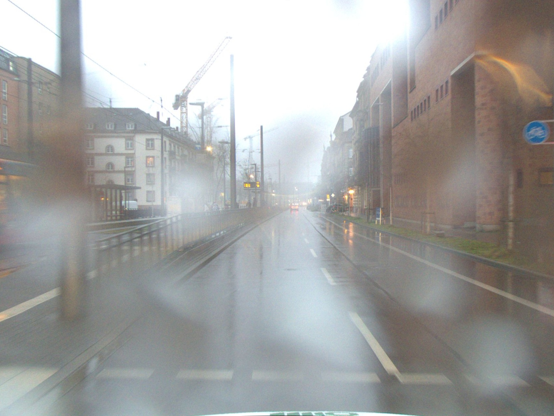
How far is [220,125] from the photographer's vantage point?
19690 millimetres

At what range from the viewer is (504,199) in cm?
3206

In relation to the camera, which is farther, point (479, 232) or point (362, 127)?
point (362, 127)

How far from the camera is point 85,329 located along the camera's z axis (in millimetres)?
6900

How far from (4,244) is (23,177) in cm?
321

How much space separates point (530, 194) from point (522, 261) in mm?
16239

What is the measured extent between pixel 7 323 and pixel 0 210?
36.6 ft

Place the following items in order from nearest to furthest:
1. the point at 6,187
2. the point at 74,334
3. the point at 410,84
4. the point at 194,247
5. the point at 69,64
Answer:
the point at 74,334 → the point at 69,64 → the point at 194,247 → the point at 6,187 → the point at 410,84

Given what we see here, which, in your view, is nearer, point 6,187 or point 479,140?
point 6,187

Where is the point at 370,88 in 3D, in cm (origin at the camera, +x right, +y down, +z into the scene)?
(1185, -1448, 7083)

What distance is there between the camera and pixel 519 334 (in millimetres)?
7059

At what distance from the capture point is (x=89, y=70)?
745cm

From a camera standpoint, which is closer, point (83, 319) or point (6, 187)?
point (83, 319)

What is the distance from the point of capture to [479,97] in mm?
27951

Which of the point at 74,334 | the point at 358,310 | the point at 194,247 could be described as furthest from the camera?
the point at 194,247

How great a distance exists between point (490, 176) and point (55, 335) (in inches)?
858

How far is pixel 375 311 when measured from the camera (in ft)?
27.9

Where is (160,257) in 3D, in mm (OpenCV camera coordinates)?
(-2435, 974, 11714)

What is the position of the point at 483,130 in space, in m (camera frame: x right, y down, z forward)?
(10.35, -3.67, 27.80)

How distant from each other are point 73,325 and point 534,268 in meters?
11.8

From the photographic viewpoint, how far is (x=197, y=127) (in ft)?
64.2

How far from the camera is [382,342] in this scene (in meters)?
6.60

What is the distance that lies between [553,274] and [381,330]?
778 cm
